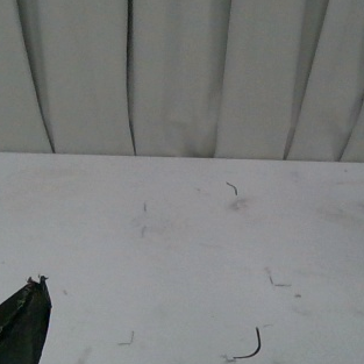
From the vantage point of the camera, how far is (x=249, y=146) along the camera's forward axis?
0.690 metres

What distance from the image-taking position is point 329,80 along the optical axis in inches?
24.46

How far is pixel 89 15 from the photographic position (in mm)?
572

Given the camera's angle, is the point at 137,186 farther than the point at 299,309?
Yes

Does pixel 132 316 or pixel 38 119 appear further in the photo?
pixel 38 119

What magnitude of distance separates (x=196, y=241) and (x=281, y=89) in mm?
246

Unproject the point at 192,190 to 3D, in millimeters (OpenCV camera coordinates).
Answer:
(14, 11, 627)

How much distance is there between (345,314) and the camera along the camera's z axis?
0.439 metres

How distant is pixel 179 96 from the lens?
2.119 feet

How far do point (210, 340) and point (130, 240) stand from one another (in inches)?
6.59

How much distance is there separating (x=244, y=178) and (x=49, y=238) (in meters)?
0.281

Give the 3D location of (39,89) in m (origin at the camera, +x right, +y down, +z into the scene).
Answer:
(-0.196, -0.129, 0.647)

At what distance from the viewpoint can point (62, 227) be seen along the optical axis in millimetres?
550

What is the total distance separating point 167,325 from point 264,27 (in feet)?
1.238

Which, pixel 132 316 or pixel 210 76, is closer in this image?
pixel 132 316

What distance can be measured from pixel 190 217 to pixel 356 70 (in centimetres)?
29.7

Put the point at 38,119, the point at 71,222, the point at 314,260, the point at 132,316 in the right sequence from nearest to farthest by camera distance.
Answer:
the point at 132,316
the point at 314,260
the point at 71,222
the point at 38,119

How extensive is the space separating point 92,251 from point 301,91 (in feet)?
1.167

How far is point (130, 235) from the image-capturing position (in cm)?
54.0

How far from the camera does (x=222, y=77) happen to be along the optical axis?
2.066ft

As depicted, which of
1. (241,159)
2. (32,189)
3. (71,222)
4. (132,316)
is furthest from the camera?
(241,159)

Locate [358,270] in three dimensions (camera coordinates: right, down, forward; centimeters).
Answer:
(19.2, 9.6, 49.7)

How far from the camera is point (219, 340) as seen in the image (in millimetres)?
408
